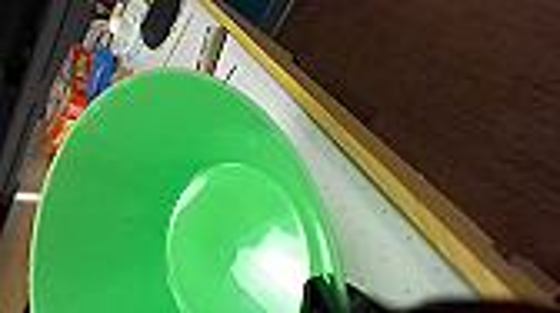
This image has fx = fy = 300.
[request] between pixel (x=81, y=131) and the green bowl at (x=168, y=208) which is further from camera
Format: JSON
[reply] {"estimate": "green bowl at (x=168, y=208)"}
[request] between pixel (x=121, y=258) and pixel (x=481, y=168) which is further from camera
Format: JSON
[reply] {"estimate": "pixel (x=481, y=168)"}
[request] between pixel (x=238, y=84) and pixel (x=485, y=178) which is further from camera
Format: JSON
[reply] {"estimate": "pixel (x=485, y=178)"}
[request] between pixel (x=95, y=261) and pixel (x=281, y=178) which is further from camera
Format: JSON
[reply] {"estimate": "pixel (x=95, y=261)"}
[request] Between pixel (x=485, y=178) and the green bowl at (x=168, y=208), how far is it? (Unit: m) Format: JSON
[reply] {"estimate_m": 0.914}
